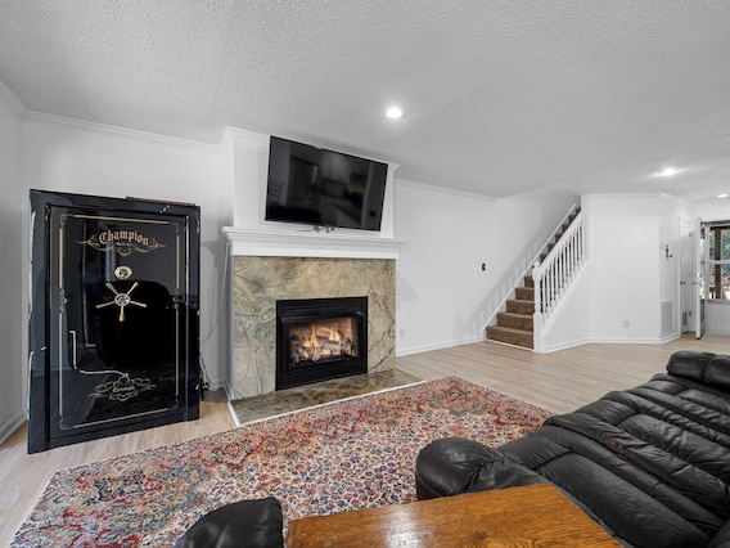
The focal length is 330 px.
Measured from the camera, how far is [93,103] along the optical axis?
8.34 feet

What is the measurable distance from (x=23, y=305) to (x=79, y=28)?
83.9 inches

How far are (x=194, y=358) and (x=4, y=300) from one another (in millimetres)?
1337

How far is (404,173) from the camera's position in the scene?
4.22 m

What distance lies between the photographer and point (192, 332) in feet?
8.72

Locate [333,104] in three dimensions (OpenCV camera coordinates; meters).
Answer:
(-0.24, -1.29, 2.55)

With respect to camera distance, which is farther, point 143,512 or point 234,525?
point 143,512

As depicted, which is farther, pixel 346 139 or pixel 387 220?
pixel 387 220

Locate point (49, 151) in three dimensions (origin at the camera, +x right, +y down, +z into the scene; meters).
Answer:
(-2.57, -1.00, 2.77)

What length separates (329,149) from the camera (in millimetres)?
3385

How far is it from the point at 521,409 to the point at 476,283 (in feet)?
9.32

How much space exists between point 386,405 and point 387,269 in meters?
1.59

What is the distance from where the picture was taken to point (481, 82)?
2.23 metres

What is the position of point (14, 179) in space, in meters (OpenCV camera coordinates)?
(-2.65, -0.72, 2.58)

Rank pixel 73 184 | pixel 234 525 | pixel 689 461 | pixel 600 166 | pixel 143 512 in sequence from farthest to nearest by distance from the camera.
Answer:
pixel 600 166 > pixel 73 184 > pixel 143 512 > pixel 689 461 > pixel 234 525

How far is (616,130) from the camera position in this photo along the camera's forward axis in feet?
9.80

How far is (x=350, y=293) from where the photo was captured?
12.0 feet

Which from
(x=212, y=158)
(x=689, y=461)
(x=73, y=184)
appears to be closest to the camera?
(x=689, y=461)

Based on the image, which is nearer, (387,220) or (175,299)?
(175,299)

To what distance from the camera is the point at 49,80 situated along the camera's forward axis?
7.39 feet

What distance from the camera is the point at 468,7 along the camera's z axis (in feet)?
5.22

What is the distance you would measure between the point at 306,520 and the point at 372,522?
0.11m

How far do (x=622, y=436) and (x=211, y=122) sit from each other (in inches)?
135
